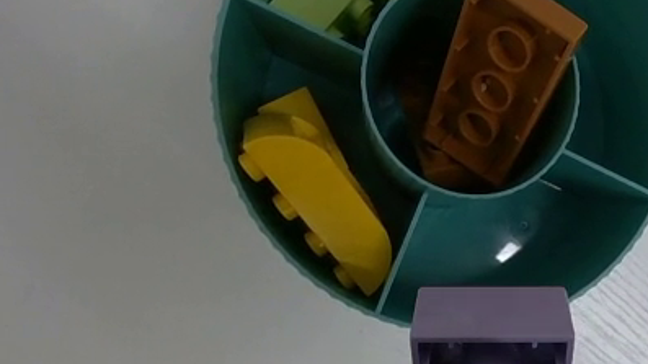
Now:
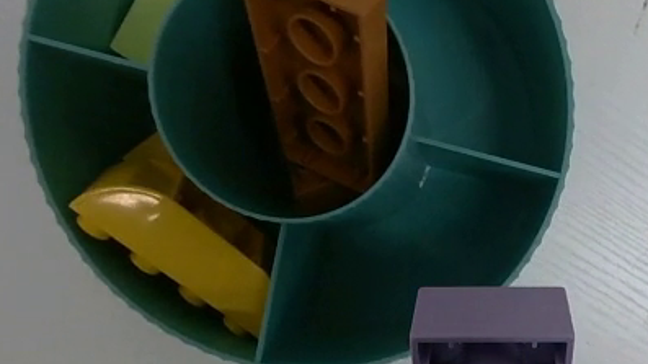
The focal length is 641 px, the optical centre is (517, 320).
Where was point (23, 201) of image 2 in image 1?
[108, 129]
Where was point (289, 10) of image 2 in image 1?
[494, 22]
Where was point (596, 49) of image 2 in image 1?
out of view
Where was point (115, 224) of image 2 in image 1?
[278, 169]
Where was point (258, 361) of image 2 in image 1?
[379, 312]
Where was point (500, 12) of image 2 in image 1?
[602, 46]
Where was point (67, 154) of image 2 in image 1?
[231, 98]
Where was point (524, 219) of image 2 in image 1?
[608, 226]
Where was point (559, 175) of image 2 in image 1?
out of view
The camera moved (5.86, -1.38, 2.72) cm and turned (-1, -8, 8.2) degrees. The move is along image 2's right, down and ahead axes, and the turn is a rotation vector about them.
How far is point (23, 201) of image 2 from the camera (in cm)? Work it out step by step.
In image 1: (108, 129)
Lens distortion: too large to triangulate
Depth by eye ~ 25.8 cm
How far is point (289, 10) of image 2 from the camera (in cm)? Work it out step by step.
In image 1: (494, 22)
Lens distortion: small
Without the rotation = (494, 22) rotated by (1, 8, -8.2) degrees = (540, 8)
Parallax in x = 540 - 289 = 251 px
Pixels from centre = 540 - 517 = 23 px
Depth = (focal length * move right - pixels from centre * move ahead) / parallax = (641 * 5.86 - 23 * 2.72) / 251 = (3756.26 - 62.56) / 251 = 3693.7 / 251 = 14.7 cm
